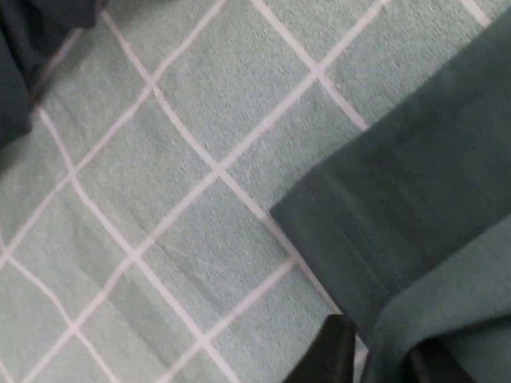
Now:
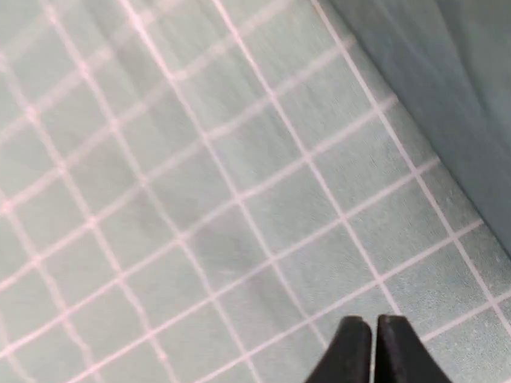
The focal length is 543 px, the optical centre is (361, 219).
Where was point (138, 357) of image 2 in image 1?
out of view
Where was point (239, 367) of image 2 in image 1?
out of view
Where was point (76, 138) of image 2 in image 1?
out of view
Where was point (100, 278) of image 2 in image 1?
out of view
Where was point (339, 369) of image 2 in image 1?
on the gripper
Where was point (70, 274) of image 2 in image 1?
out of view
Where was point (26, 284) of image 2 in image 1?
out of view
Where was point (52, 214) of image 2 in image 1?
out of view
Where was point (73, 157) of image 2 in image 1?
out of view
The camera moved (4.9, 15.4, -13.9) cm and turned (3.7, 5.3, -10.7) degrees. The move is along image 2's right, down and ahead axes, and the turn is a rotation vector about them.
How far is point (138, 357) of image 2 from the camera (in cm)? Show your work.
Same point in image 1: out of view, so can't triangulate
Depth by eye ~ 33.9 cm
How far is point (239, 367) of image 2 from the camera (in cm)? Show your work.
Same point in image 1: out of view, so can't triangulate
Depth by eye ~ 32.4 cm
